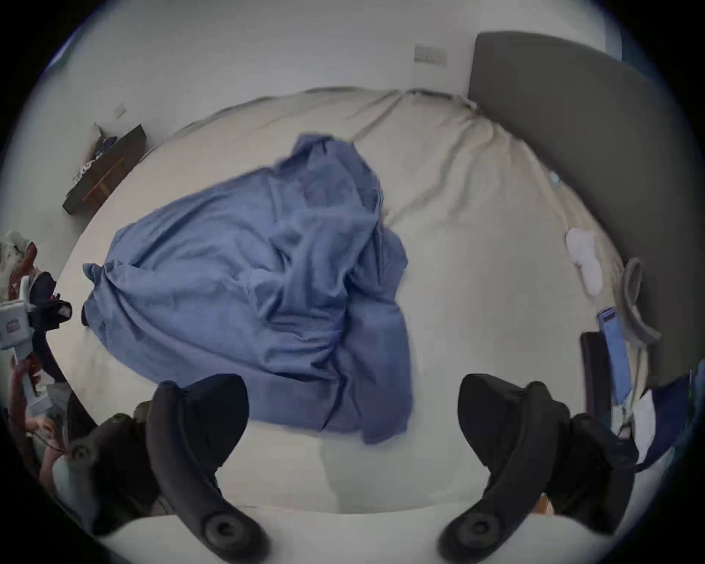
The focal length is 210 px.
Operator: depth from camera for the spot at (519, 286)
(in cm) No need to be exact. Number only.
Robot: 21
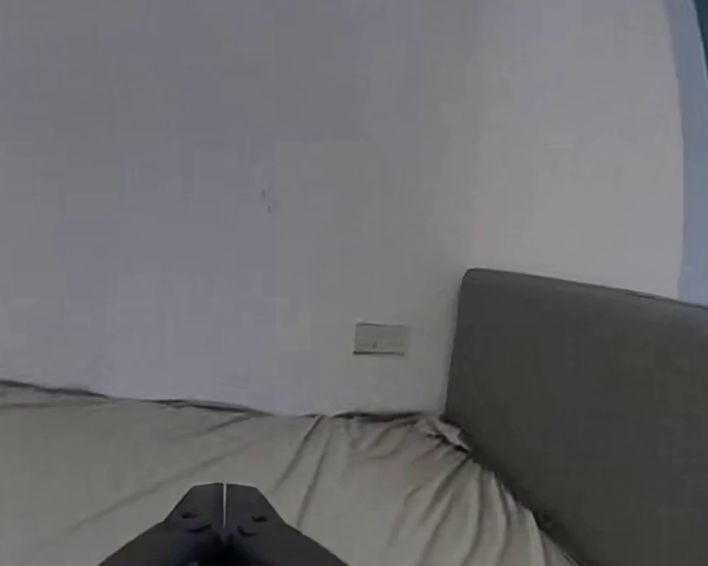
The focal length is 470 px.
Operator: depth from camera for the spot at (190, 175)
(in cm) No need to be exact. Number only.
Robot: 132
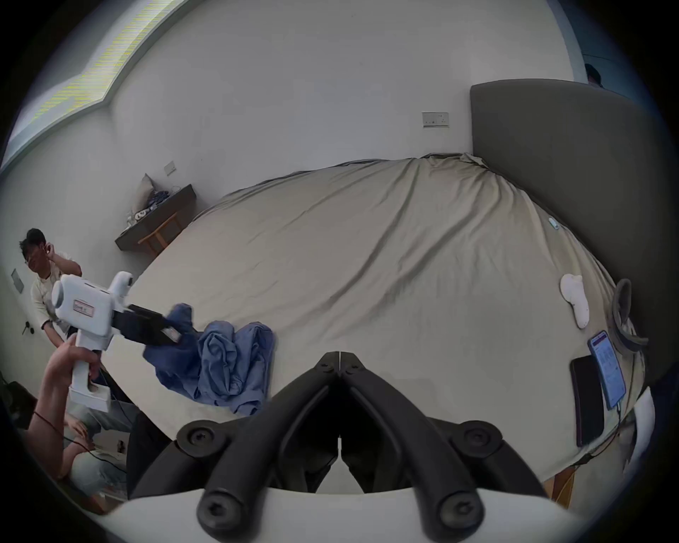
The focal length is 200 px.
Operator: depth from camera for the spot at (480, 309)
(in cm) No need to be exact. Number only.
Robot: 30
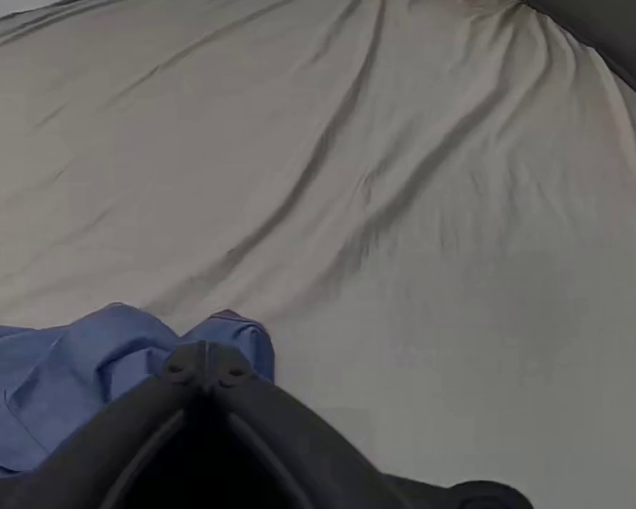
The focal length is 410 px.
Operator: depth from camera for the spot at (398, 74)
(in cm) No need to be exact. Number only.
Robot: 62
